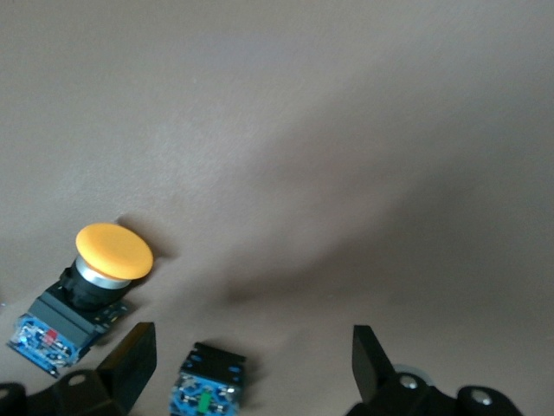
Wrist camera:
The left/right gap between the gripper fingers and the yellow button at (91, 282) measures 7.2 cm left.
